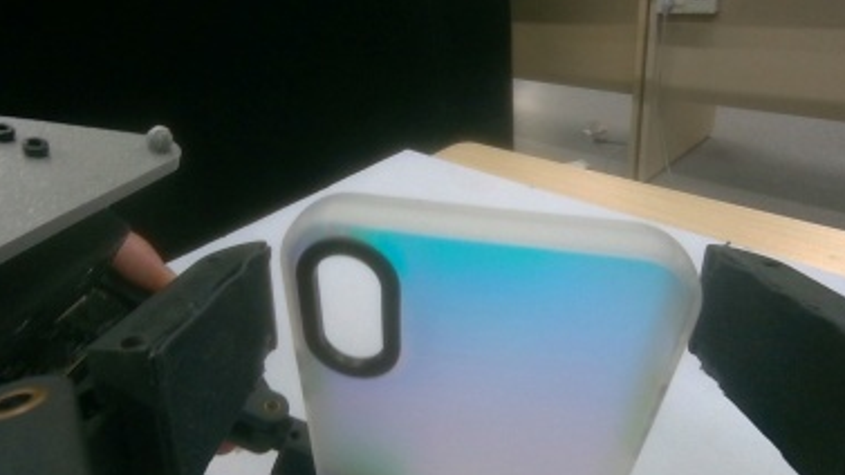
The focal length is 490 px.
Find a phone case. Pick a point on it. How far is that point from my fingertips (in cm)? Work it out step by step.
Where the fingertips would meet: at (475, 259), depth: about 11.2 cm
Phone case: at (494, 404), depth: about 8.5 cm
Ahead = object depth - fingertip depth = 8.5 - 11.2 = -2.7 cm
Right of the fingertips: about 0.1 cm
Down from the fingertips: about 2.4 cm
Straight-line distance = sqrt(ahead^2 + right^2 + down^2) = sqrt((-2.7)^2 + 0.1^2 + 2.4^2) = 3.6 cm
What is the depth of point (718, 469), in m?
0.224
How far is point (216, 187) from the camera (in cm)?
92.7
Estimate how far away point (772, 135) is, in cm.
200.2
